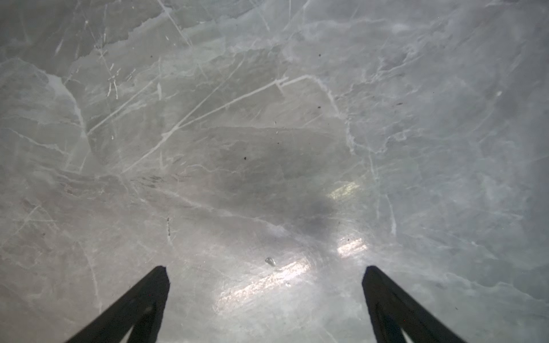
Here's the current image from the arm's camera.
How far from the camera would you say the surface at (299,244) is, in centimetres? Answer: Close to 13.9 cm.
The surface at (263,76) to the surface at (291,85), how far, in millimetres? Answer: Approximately 21 mm.
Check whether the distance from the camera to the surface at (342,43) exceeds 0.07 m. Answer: Yes.
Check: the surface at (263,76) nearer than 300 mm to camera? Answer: Yes.
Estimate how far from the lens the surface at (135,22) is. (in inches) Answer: The camera is 5.6 in from the surface at (135,22).
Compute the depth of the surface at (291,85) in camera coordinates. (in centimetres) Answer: I'd say 13.5 cm.
